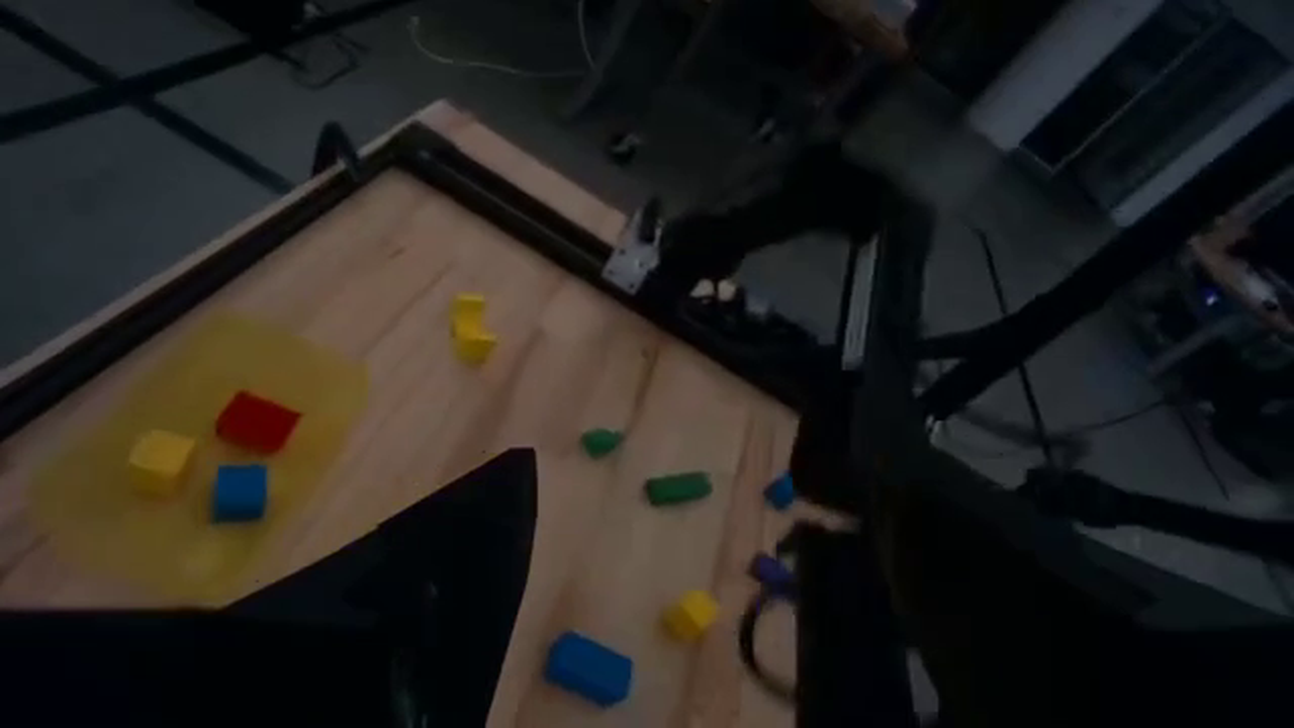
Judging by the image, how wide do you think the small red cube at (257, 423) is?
Just about 46 mm.
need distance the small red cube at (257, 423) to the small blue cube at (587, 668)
Straight line: 307 mm.
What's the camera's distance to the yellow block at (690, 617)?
It's roughly 564 mm from the lens.
